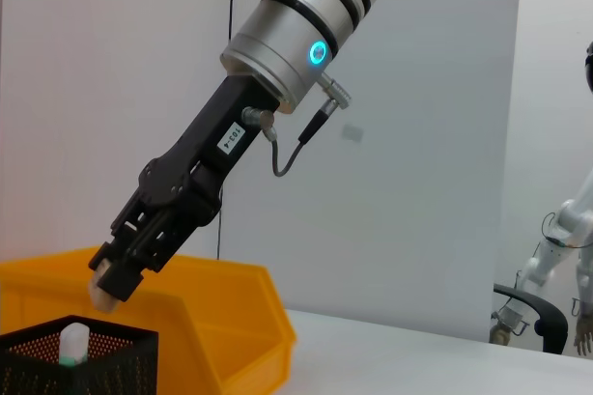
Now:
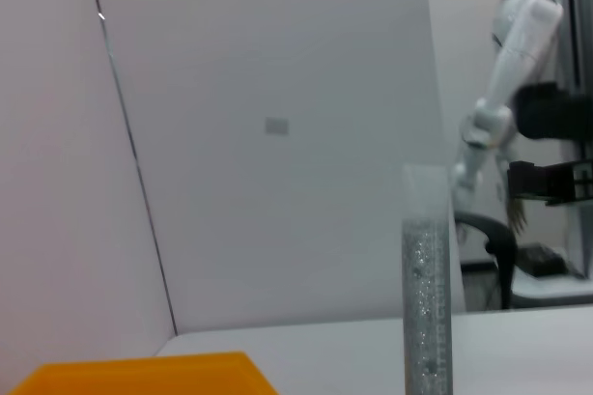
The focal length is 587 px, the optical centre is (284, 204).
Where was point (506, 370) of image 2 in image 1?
[506, 384]
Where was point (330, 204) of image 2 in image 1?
[383, 213]
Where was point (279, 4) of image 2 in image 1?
[380, 28]
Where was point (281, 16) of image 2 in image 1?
[379, 39]
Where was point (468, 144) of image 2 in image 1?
[547, 239]
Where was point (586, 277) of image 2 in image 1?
out of view
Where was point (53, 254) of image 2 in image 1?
[137, 178]
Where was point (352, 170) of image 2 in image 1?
[409, 186]
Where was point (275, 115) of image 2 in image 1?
[353, 123]
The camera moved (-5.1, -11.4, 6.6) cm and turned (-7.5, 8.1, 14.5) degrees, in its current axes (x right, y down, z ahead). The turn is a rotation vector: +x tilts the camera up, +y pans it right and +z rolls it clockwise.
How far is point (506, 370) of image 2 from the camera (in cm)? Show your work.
Same point in image 1: (506, 384)
Lens distortion: small
Corrected for the turn = (506, 384) rotated by (7.5, -8.1, -14.5) degrees = (437, 251)
Disparity in y = 251 - 370 = -119 px
Pixels from centre = 251 - 204 = 47 px
Depth = (focal length * move down - pixels from centre * move ahead) / disparity = (587 * (-11.4) - 47 * 6.6) / (-119) = (-6691.8 - 310.2) / (-119) = -7002 / (-119) = 58.8 cm
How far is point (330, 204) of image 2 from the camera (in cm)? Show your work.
Same point in image 1: (383, 213)
Lens distortion: small
Corrected for the turn = (383, 213) rotated by (7.5, -8.1, -14.5) degrees = (290, 122)
Disparity in y = 122 - 204 = -82 px
Pixels from centre = 122 - 204 = -82 px
Depth = (focal length * move down - pixels from centre * move ahead) / disparity = (587 * (-11.4) - (-82) * 6.6) / (-82) = (-6691.8 - (-541.2)) / (-82) = -6150.6 / (-82) = 75.0 cm
